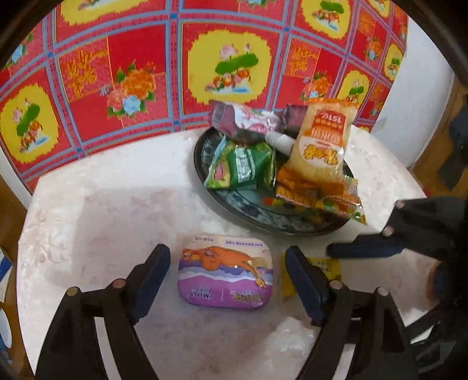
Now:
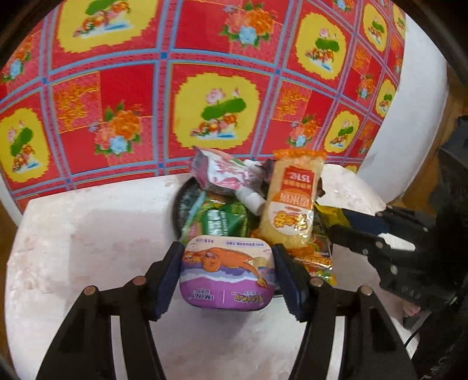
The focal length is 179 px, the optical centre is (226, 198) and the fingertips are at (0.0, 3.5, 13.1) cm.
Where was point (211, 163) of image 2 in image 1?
[236, 111]
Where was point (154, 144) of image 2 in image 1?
[169, 101]
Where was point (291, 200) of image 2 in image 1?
[322, 136]
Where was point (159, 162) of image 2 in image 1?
[174, 119]
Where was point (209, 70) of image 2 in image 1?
[219, 27]
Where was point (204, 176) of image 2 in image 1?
[229, 124]
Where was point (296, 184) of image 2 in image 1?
[327, 123]
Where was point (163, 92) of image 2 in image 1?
[175, 50]
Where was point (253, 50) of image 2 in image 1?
[261, 9]
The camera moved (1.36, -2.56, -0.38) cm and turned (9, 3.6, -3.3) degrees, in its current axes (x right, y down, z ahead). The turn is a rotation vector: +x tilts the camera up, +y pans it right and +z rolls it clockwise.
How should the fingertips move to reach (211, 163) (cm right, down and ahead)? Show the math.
In image 1: (236, 111)
Lens distortion: too large to triangulate
Depth by eye ≈ 15.6 cm
Right of the camera = (x - centre x) * depth / focal length = (211 - 226) * 15.6 / 179 = -1.3 cm
Down from the camera = (y - centre y) * depth / focal length = (163 - 198) * 15.6 / 179 = -3.1 cm
Offset = (right, down, depth) - fingertips = (-1.3, -3.1, 15.6) - (0.0, 3.5, 13.1) = (-1.3, -6.6, 2.5) cm
Between the fingers? no
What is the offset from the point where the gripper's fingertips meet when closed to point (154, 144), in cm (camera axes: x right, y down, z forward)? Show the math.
In image 1: (169, 101)
Lens distortion: too large to triangulate
Depth by eye ≈ 20.8 cm
Right of the camera ≈ -9.2 cm
Down from the camera ≈ -7.0 cm
Offset = (right, down, depth) - fingertips = (-9.2, -7.0, 20.8) - (0.0, 3.5, 13.1) = (-9.2, -10.5, 7.7) cm
Between the fingers? no
